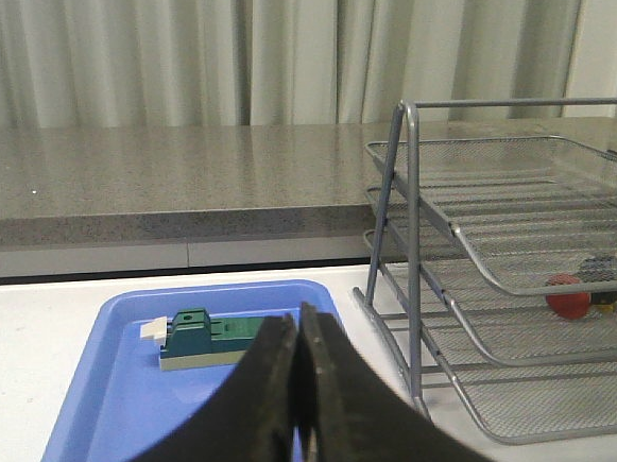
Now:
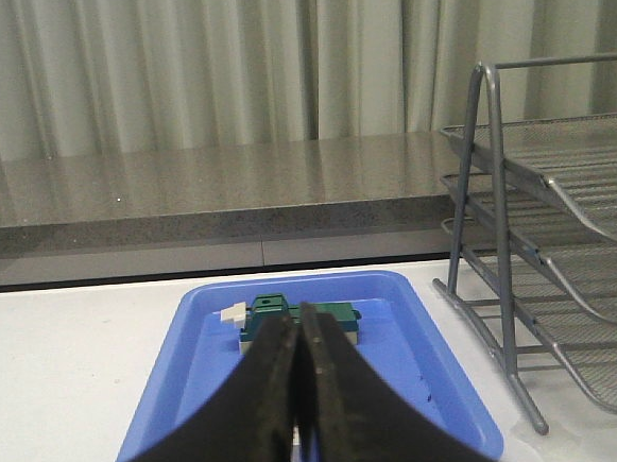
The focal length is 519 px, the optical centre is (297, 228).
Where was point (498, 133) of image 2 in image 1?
[415, 175]
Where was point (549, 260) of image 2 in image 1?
[452, 302]
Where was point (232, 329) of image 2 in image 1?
[152, 346]
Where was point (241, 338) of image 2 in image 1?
[161, 355]
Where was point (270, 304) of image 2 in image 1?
[191, 320]
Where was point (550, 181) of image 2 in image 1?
[457, 230]
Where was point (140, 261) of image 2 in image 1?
[57, 261]
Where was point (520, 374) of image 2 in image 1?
[424, 392]
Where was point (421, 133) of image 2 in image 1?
[351, 126]
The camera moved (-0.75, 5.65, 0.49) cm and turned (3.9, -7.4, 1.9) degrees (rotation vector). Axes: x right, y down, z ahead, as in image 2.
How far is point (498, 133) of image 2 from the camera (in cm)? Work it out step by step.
Same point in image 1: (415, 175)
Lens distortion: small
Corrected for the turn = (415, 175) rotated by (-3.9, 7.4, -1.9) degrees = (486, 204)
Shift in y = 204 - 133 = 71 px
Pixels from centre = 204 - 228 = -24 px
Depth = (focal length × move down - pixels from centre × move ahead) / shift = (519 × 5.65 - (-24) × 0.49) / 71 = (2932.35 - (-11.76)) / 71 = 2944.11 / 71 = 41.5 cm
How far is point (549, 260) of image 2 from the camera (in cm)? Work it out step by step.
Same point in image 1: (452, 302)
Lens distortion: small
Corrected for the turn = (452, 302) rotated by (-3.9, 7.4, -1.9) degrees = (534, 336)
Shift in y = 336 - 260 = 76 px
Pixels from centre = 336 - 228 = 108 px
Depth = (focal length × move down - pixels from centre × move ahead) / shift = (519 × 5.65 - 108 × 0.49) / 76 = (2932.35 - 52.92) / 76 = 2879.43 / 76 = 37.9 cm
